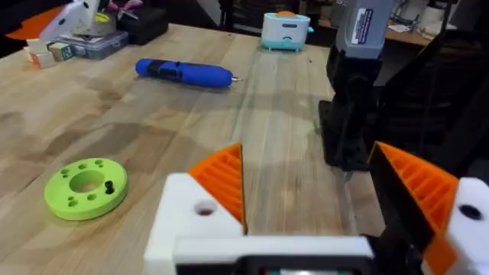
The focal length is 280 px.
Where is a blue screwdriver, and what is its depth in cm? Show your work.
Pixel: (208, 76)
Endpoints: (135, 66), (241, 79)
Size in the image = sqrt((241 - 135)^2 + (79 - 66)^2) = 107 px
Real size ≈ 23.0 cm
Depth = focal length * real size / size in the image = 280 * 23.0 / 107 = 60.2 cm
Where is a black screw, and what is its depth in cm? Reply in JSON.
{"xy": [109, 184], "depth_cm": 32.4}
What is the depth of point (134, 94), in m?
0.545
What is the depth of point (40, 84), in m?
0.538
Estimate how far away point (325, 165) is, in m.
0.434
